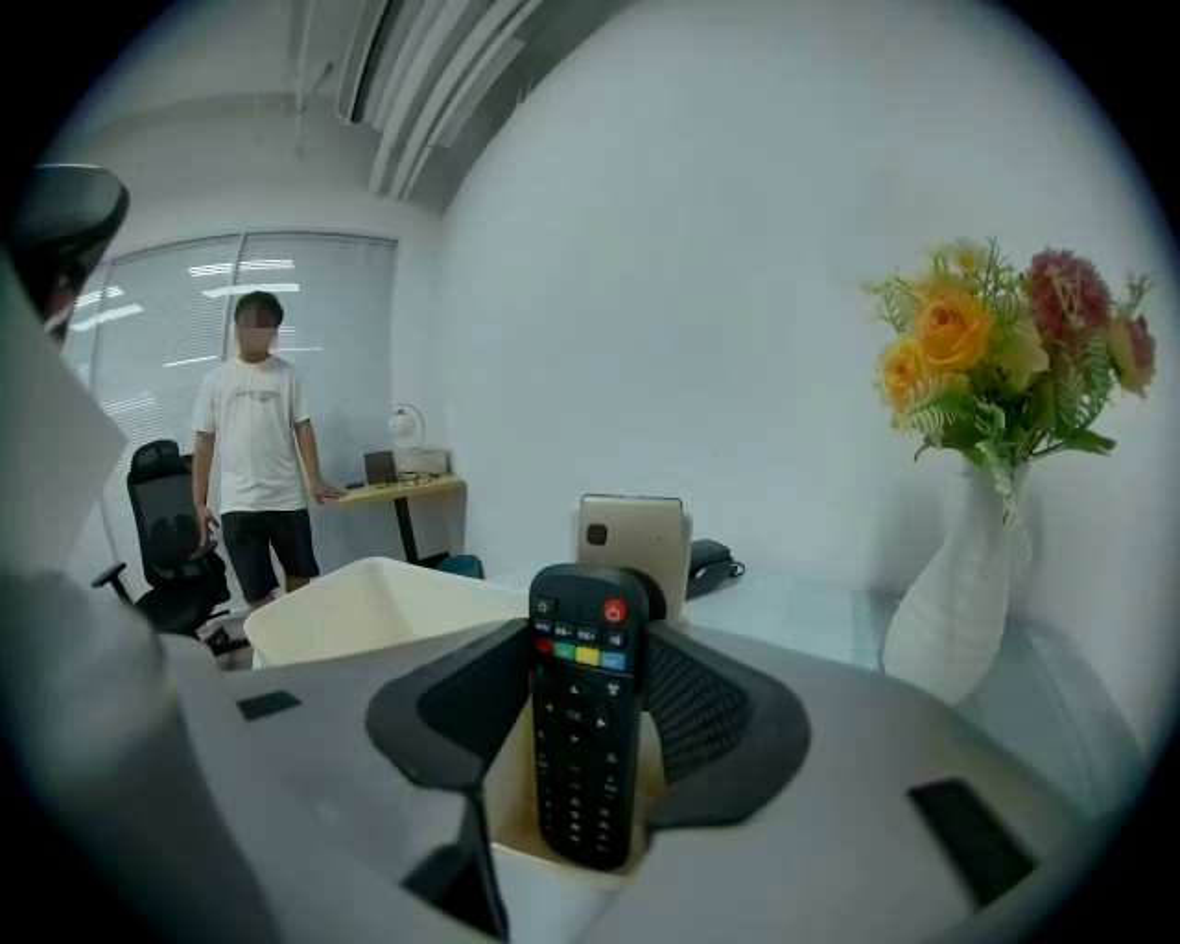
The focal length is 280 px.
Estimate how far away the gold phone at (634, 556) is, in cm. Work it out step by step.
True size ≈ 4.8 cm
Endpoints: (575, 553), (688, 559)
Size in pixels = √((688 − 575)² + (559 − 553)²) = 113 px
Depth = focal length × true size ÷ size in pixels = 280 × 4.8 ÷ 113 = 11.9 cm
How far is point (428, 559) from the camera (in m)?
1.65
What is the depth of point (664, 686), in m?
0.08
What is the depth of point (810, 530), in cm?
34.2
